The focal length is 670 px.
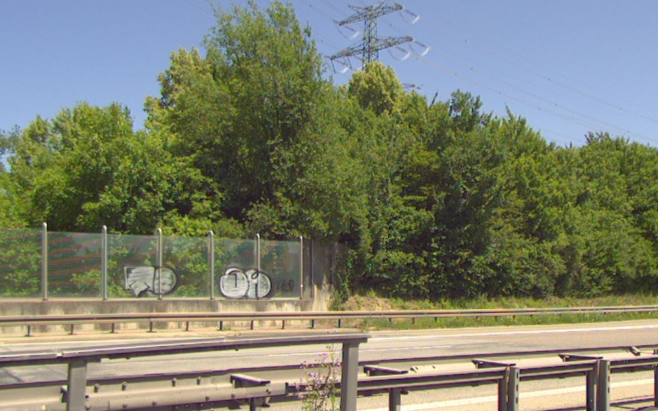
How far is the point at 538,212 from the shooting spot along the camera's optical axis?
1612 inches

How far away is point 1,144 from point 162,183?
1943 cm

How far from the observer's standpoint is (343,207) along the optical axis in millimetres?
30989

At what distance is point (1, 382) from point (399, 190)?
29.5 metres

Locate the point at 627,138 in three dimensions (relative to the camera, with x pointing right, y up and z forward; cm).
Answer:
(2311, 492, 5369)

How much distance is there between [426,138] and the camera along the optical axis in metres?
38.3

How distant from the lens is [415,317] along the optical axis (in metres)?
29.4

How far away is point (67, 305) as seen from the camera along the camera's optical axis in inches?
880

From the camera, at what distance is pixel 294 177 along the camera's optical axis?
29.0 metres

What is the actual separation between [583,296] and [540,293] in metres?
4.57

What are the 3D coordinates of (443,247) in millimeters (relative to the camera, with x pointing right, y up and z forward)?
(6030, -2154, 35564)

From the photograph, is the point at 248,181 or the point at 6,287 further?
the point at 248,181

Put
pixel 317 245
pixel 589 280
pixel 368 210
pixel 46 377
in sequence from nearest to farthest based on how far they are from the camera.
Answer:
1. pixel 46 377
2. pixel 317 245
3. pixel 368 210
4. pixel 589 280

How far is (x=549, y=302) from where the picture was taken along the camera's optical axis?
34.8m

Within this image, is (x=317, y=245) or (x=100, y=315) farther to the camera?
(x=317, y=245)

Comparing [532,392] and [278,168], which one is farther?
[278,168]

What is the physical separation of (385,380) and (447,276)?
105ft

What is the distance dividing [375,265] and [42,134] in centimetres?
2659

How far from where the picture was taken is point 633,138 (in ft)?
176

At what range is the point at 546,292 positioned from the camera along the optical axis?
4102 cm

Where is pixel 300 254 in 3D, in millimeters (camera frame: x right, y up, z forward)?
(-1296, -2173, 30477)

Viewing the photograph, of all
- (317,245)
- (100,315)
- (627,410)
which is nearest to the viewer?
(627,410)

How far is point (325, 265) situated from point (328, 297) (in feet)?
5.20
